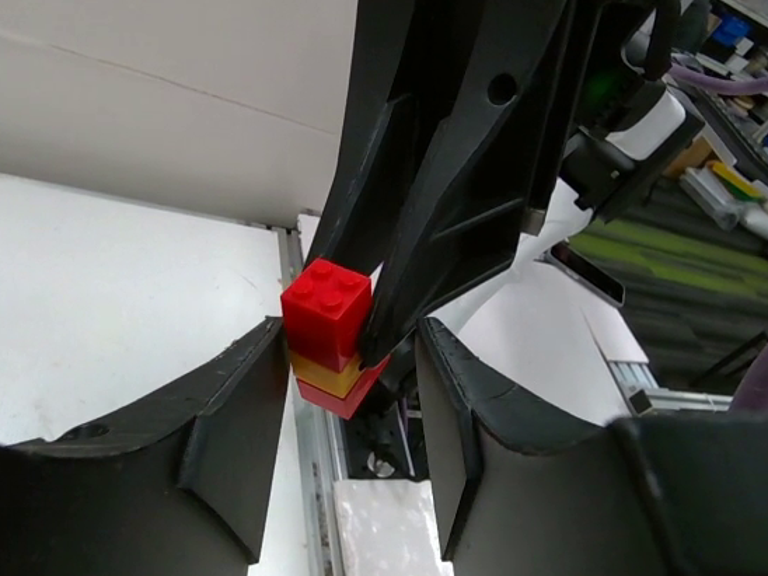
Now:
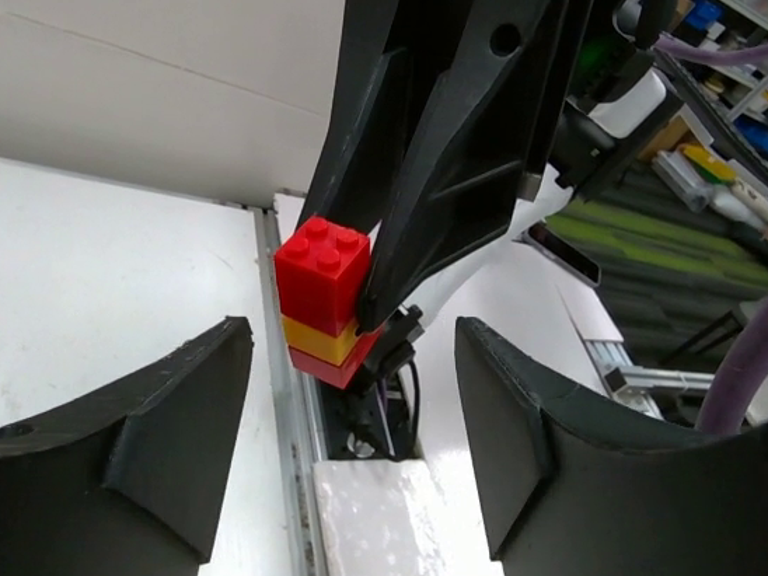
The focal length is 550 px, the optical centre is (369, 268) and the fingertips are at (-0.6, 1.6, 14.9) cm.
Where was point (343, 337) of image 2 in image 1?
[347, 372]
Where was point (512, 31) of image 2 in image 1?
[508, 81]
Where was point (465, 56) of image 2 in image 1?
[464, 105]
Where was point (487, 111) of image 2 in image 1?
[485, 155]
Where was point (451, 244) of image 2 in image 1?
[456, 279]
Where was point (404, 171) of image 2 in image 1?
[406, 213]
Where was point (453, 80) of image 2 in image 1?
[452, 127]
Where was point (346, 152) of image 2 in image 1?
[351, 195]
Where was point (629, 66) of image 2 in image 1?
[639, 97]
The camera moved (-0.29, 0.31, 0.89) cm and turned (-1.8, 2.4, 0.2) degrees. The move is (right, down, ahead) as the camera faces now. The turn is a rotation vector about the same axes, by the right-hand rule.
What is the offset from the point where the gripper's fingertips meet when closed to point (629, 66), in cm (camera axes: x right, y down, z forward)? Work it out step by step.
Same point in image 1: (639, 97)
Lens distortion: small, but there's too little parallax to triangulate reliably
Estimated depth ≈ 26.6 cm
Right of the camera ≈ 12.7 cm
Down from the camera ≈ -9.9 cm
From the fingertips = (right, down, depth) - fingertips = (12.7, -9.9, 26.6) - (-0.6, 1.6, 14.9) = (13.3, -11.5, 11.7) cm
Between the fingers? no
